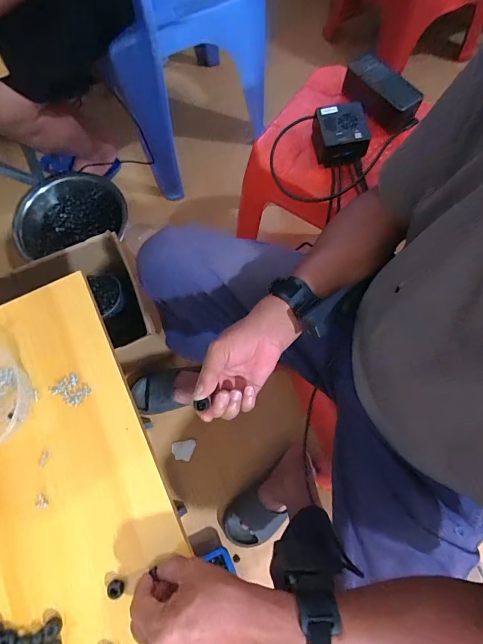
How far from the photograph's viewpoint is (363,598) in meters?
0.322

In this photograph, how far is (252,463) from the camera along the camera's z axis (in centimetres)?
84.4

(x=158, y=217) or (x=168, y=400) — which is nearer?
(x=168, y=400)

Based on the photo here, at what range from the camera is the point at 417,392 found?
33.6cm

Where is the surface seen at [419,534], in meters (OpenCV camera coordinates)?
(0.223, 0.266, 0.429)

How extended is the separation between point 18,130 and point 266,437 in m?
0.894

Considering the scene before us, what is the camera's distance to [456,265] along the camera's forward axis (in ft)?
0.885

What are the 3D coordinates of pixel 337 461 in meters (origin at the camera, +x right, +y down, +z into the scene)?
(0.138, 0.201, 0.494)

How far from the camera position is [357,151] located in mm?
516

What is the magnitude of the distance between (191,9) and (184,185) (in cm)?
42.4

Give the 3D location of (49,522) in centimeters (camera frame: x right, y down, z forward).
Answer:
(-22.4, 23.4, 39.9)

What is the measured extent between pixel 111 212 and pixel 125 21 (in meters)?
0.443

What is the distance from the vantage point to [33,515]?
0.401 meters

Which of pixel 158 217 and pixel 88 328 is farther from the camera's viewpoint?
pixel 158 217

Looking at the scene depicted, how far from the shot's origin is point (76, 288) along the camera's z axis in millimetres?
480

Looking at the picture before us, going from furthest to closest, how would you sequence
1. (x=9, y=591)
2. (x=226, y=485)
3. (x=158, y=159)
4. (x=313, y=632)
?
(x=158, y=159) > (x=226, y=485) > (x=9, y=591) > (x=313, y=632)

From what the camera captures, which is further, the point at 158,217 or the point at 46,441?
the point at 158,217

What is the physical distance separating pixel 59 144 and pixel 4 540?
811mm

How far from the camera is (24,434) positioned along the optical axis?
1.403ft

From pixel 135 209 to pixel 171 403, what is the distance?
23.08 inches

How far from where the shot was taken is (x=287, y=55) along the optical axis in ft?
3.574

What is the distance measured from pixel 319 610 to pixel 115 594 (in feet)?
0.708

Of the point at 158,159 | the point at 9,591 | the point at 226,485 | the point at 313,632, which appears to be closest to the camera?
the point at 313,632
